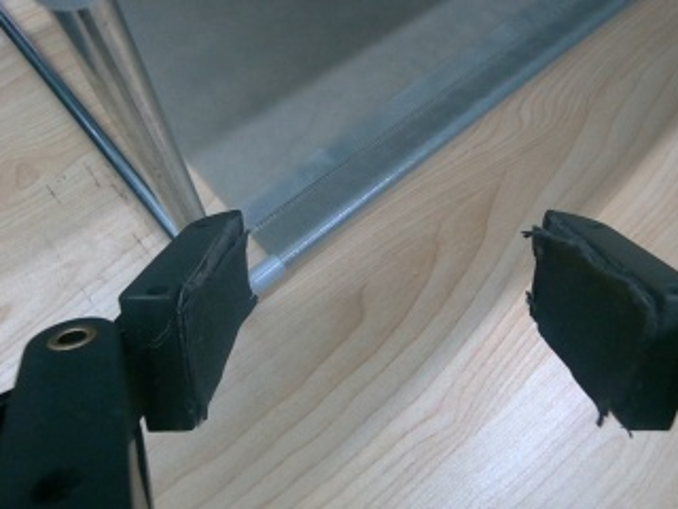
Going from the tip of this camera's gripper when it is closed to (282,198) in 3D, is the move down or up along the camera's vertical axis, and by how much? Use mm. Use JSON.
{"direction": "up", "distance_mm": 25}

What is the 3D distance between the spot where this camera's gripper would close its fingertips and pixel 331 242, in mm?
129

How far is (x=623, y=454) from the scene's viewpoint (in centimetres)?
20.6

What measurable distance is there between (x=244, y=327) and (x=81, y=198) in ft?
0.354

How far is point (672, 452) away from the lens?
20.7cm

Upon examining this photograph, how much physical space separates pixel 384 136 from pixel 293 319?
116mm

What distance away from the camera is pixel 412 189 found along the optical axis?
25.1 cm

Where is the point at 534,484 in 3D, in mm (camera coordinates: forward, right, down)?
(199, 87, 102)

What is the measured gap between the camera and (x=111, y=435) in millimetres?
54

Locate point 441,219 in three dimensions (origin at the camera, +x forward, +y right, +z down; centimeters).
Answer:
(24.5, 5.5, -1.9)

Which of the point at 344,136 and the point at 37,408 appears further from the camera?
the point at 344,136

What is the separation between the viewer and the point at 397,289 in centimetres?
22.9

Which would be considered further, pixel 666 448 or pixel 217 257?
pixel 666 448

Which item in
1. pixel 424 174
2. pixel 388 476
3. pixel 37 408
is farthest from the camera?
pixel 424 174

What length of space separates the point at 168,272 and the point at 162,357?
15 millimetres

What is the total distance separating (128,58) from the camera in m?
0.080

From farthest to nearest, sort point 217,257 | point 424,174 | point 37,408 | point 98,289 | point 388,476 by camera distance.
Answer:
1. point 424,174
2. point 98,289
3. point 388,476
4. point 217,257
5. point 37,408

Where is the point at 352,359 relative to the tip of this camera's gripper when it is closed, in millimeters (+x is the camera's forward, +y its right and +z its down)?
(108, -3, 54)

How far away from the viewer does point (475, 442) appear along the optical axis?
0.670 feet

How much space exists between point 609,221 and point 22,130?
323 millimetres

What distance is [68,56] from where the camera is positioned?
26.9 centimetres

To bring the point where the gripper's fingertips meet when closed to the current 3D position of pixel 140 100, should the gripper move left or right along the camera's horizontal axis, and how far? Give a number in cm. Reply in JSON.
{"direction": "left", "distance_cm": 4.7}

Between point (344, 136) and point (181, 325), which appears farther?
point (344, 136)

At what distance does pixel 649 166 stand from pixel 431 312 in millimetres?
169

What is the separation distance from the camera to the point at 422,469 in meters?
0.199

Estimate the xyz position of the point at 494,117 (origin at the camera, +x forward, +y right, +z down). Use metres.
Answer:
(0.273, 0.094, -0.083)

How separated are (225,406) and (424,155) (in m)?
0.165
